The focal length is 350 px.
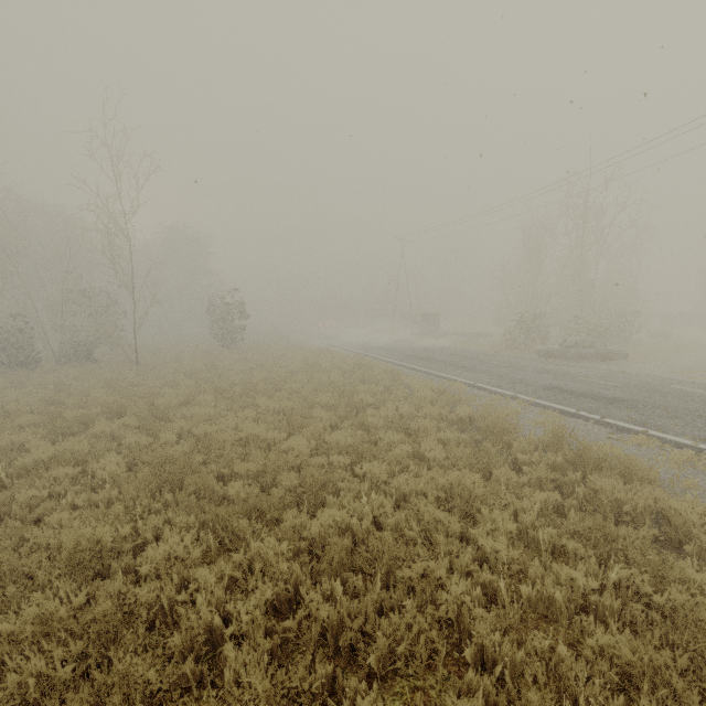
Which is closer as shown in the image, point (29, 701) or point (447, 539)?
point (29, 701)

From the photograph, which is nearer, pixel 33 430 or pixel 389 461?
pixel 389 461

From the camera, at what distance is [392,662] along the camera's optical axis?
332 cm

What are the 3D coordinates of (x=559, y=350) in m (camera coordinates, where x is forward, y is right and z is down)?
(19.47, 11.41, -0.15)

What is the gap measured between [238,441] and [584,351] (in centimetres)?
1862

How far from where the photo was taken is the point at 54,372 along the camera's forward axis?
57.7 feet

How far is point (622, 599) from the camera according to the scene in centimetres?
388

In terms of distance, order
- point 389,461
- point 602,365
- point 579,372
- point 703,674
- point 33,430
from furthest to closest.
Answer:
point 602,365
point 579,372
point 33,430
point 389,461
point 703,674

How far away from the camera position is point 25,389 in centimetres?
1443

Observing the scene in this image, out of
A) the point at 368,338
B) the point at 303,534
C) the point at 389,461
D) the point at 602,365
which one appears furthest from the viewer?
the point at 368,338

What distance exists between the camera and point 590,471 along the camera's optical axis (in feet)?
19.8

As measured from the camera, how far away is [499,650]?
128 inches

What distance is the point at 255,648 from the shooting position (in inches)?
128

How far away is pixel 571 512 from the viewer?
5.00 meters

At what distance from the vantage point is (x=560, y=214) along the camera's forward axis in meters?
27.8

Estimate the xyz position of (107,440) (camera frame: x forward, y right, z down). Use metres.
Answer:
(8.86, -6.16, 2.20)

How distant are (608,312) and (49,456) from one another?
29500mm

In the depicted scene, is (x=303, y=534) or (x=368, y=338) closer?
(x=303, y=534)

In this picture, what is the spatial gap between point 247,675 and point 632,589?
13.1 ft

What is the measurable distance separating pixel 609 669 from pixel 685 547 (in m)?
2.39
